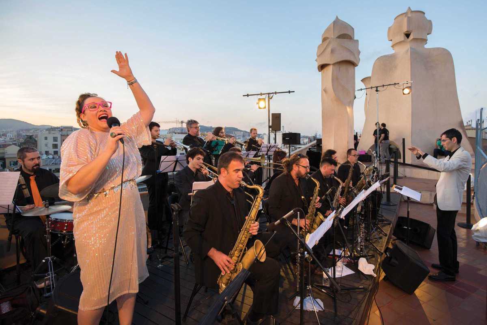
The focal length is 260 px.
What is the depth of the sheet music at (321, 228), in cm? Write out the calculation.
Edges: (305, 243), (335, 215)
Real size ≈ 39.3 cm
Apparent size = √((335 - 305)² + (243 - 215)²) = 41 px
Depth = focal length × real size / apparent size = 260 × 39.3 / 41 = 249.2 cm
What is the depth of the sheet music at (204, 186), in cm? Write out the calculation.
Edges: (192, 190), (215, 180)
Real size ≈ 36.6 cm
Apparent size = √((215 - 192)² + (190 - 180)²) = 25 px
Depth = focal length × real size / apparent size = 260 × 36.6 / 25 = 380.6 cm
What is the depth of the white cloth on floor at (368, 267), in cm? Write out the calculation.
Edges: (358, 261), (376, 275)
Real size ≈ 36.1 cm
Apparent size = √((376 - 358)² + (275 - 261)²) = 23 px
Depth = focal length × real size / apparent size = 260 × 36.1 / 23 = 408.1 cm
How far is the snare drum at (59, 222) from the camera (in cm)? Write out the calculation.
Edges: (49, 222), (73, 222)
Real size ≈ 31.7 cm
Apparent size = 73 - 49 = 24 px
Depth = focal length × real size / apparent size = 260 × 31.7 / 24 = 343.4 cm
